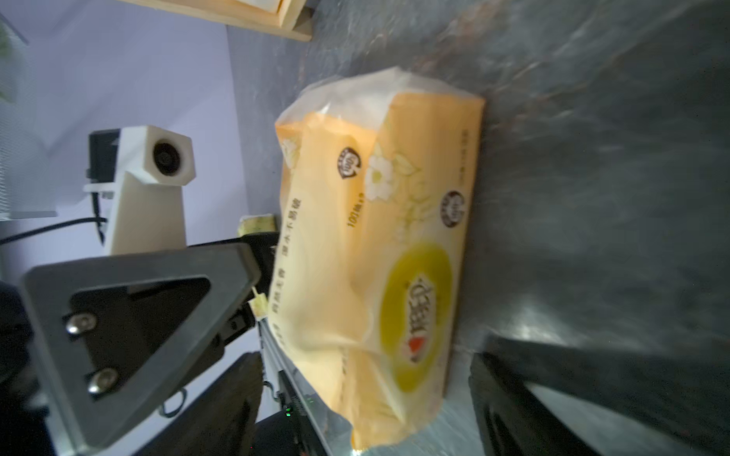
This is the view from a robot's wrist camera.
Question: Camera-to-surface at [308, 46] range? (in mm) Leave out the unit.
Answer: 176

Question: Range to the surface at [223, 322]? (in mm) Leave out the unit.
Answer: 94

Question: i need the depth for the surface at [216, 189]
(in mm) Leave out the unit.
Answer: 566

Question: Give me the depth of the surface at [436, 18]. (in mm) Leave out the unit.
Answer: 91

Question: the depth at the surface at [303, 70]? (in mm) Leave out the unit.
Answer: 188

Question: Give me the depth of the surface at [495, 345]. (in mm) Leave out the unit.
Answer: 91

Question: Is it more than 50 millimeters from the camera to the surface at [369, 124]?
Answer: Yes

